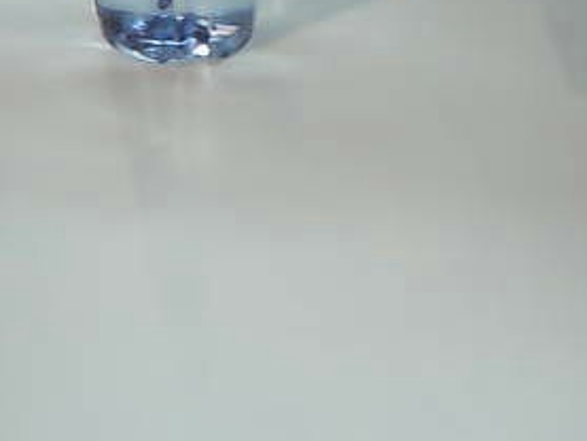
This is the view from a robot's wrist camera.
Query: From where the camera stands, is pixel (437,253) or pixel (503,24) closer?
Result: Pixel (437,253).
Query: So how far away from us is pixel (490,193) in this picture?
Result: About 32.2 cm.
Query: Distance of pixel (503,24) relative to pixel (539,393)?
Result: About 20.5 cm.
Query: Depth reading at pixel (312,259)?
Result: About 29.2 cm.
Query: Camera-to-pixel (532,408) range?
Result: About 25.1 cm.
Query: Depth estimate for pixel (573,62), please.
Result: About 39.2 cm.
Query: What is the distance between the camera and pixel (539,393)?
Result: About 25.5 cm.
